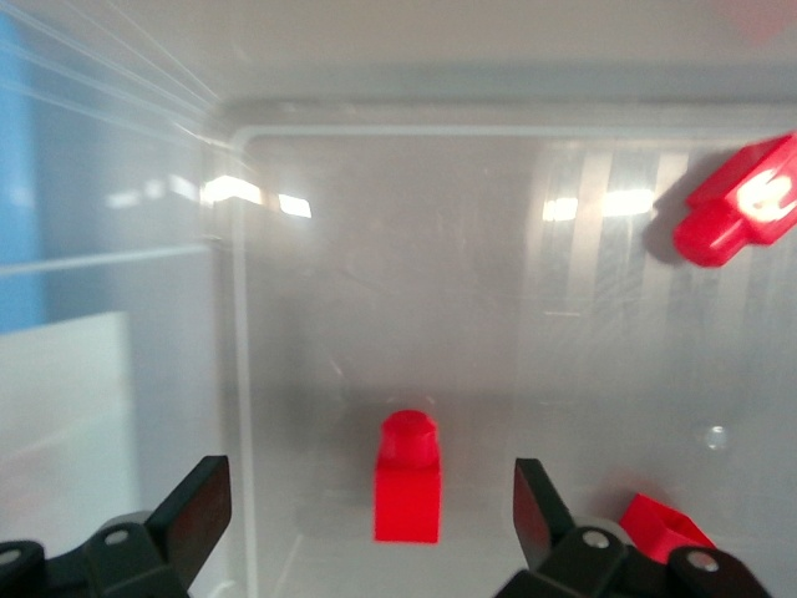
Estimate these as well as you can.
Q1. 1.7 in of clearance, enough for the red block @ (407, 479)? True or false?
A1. true

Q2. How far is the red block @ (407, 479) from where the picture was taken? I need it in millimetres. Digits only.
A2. 220

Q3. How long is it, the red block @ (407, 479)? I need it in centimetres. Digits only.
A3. 6.2

